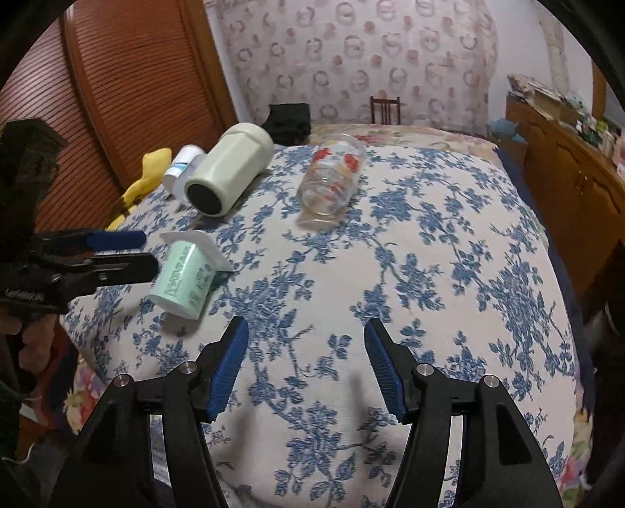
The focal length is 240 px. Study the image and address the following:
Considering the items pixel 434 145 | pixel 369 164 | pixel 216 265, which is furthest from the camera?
pixel 434 145

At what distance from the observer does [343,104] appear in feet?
5.561

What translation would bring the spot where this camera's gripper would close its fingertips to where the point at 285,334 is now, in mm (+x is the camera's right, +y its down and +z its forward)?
(-17, 19, 43)

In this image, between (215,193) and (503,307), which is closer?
(503,307)

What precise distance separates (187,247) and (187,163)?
27.1 centimetres

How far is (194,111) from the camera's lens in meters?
0.976

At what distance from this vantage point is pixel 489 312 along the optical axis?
0.145 meters

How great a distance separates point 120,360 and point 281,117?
1.293 metres

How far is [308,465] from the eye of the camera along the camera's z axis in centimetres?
10.5

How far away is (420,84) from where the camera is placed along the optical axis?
4.404ft

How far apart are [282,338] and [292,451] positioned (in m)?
0.083

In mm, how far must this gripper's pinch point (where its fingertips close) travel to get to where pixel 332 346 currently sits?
42

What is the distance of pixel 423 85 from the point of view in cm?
133.8

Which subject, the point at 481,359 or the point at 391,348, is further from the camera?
the point at 481,359

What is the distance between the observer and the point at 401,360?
0.269 feet

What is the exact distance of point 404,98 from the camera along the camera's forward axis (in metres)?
1.491

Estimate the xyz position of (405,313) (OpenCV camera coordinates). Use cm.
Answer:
(7.3, 4.0, 16.4)

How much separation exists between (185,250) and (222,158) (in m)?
0.146

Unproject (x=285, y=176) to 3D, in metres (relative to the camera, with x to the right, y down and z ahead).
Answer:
(-0.031, -0.121, 0.339)

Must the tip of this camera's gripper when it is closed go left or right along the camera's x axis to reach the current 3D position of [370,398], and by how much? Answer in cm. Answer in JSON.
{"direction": "right", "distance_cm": 3.9}

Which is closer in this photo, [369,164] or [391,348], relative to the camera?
[391,348]

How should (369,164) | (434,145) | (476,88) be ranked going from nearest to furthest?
1. (369,164)
2. (434,145)
3. (476,88)

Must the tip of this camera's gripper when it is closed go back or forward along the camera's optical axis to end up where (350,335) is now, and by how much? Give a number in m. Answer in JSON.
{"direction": "forward", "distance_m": 0.033}

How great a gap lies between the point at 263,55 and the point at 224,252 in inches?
84.69

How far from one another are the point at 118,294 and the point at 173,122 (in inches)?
39.92

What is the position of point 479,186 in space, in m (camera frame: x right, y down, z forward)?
(0.234, -0.099, 0.253)

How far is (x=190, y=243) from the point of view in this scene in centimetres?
18.9
